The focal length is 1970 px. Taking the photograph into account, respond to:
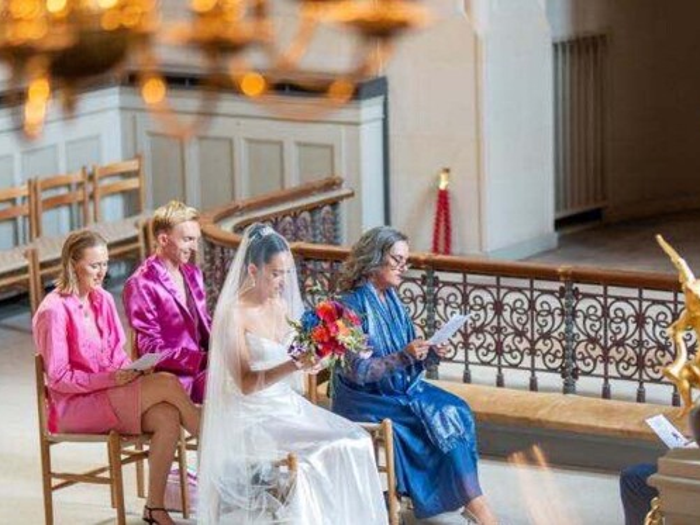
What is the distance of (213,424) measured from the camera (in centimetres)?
751

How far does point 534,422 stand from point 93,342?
207 centimetres

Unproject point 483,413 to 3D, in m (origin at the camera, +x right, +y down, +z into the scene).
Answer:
(0.61, 0.69, 8.94)

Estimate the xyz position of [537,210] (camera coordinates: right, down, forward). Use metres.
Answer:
(1.37, -0.38, 14.34)

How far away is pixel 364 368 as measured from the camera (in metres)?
7.73

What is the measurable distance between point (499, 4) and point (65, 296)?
21.4ft

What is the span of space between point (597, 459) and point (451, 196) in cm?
519

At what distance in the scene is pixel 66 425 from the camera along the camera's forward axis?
7963mm

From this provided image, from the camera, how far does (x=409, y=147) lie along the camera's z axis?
13.9 meters

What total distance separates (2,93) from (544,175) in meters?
3.92

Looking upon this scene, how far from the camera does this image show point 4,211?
42.7 feet

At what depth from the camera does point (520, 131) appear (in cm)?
1408

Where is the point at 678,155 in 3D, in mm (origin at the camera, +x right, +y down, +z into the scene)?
(2724, -890, 16241)

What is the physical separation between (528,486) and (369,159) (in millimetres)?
5505

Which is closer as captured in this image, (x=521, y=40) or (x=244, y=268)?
(x=244, y=268)

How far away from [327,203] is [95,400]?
3.78m

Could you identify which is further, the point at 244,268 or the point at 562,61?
the point at 562,61

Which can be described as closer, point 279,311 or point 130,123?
point 279,311

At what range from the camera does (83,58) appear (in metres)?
2.58

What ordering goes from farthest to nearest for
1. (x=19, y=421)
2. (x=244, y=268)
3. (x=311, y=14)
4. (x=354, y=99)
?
1. (x=354, y=99)
2. (x=19, y=421)
3. (x=244, y=268)
4. (x=311, y=14)

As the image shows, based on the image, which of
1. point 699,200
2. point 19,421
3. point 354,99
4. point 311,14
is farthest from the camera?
point 699,200

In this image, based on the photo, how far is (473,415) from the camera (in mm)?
8991

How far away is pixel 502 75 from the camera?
1385 cm
